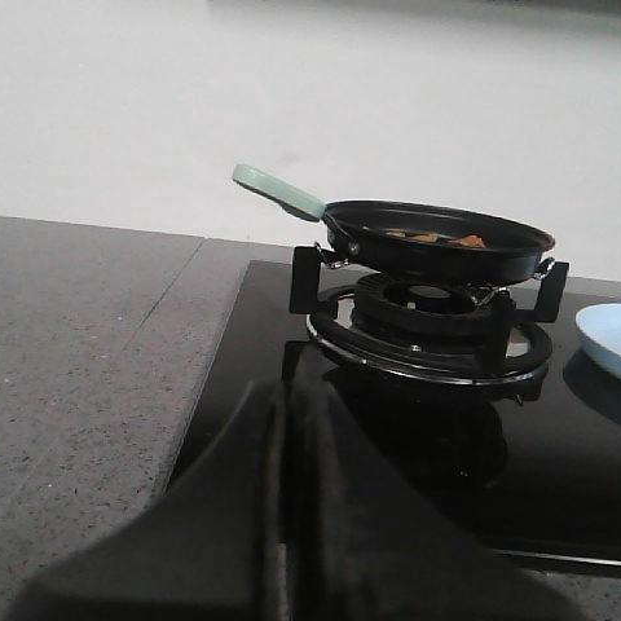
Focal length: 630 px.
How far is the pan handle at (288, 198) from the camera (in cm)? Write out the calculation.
Real span ≈ 6.4 cm
Edges: (233, 170), (323, 216)
Span in the image = sqrt((323 - 233)^2 + (216 - 170)^2) = 101 px
Depth = focal length * real span / span in the image = 630 * 6.4 / 101 = 39.9 cm
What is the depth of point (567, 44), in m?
0.679
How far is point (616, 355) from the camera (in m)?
0.418
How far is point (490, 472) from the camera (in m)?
0.311
